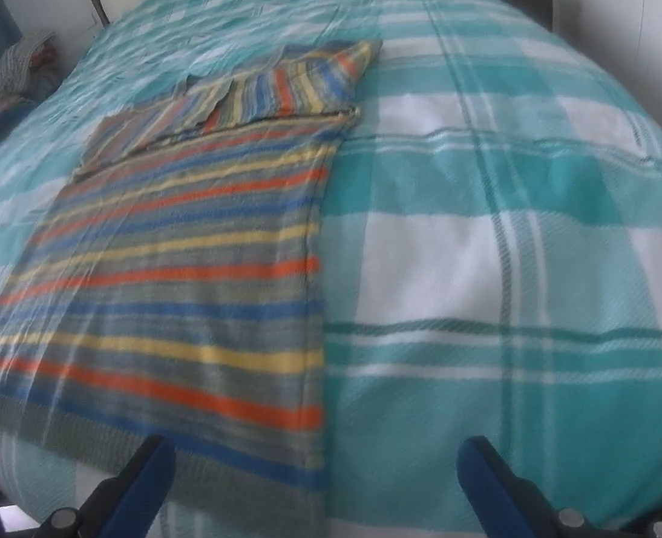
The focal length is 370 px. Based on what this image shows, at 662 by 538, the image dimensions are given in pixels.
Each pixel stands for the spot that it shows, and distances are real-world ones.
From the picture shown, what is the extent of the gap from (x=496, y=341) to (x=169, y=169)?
1.012 feet

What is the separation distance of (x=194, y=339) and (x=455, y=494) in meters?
0.154

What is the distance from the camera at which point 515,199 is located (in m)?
0.210

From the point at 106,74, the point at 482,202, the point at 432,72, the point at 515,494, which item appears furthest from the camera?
the point at 106,74

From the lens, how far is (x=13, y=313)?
255 millimetres

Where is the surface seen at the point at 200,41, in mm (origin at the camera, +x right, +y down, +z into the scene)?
(-315, -601, 781)

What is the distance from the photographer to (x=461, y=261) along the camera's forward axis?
18.8 centimetres

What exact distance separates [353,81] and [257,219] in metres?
0.205

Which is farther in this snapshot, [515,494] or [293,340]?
[293,340]

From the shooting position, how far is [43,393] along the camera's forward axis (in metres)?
0.190

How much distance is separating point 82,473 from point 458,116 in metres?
0.376

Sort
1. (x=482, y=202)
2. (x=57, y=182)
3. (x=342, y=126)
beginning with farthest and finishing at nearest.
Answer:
1. (x=57, y=182)
2. (x=342, y=126)
3. (x=482, y=202)

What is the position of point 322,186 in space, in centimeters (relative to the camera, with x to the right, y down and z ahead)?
(-0.5, -5.6, 24.7)

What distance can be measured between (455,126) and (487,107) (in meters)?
0.049

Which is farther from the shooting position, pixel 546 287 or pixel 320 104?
pixel 320 104

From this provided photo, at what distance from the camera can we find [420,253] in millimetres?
197

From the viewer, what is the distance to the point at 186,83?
19.11 inches

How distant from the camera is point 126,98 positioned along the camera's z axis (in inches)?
22.02

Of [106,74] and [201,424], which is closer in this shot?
[201,424]

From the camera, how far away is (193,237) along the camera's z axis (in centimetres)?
24.3

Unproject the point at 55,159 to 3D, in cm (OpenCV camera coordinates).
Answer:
(-46.6, -21.6, 49.4)

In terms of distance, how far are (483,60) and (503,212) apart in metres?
0.256

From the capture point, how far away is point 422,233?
20.6 centimetres
